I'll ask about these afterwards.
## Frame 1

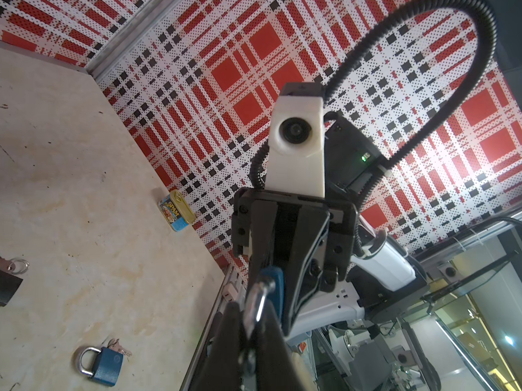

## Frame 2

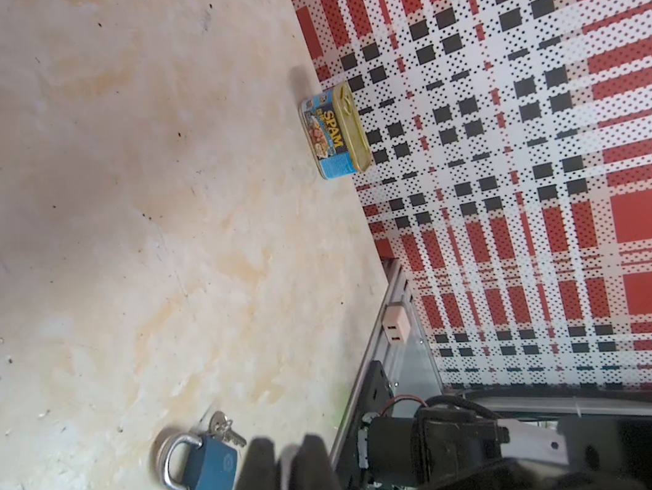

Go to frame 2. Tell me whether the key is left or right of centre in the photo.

left

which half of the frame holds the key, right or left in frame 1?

left

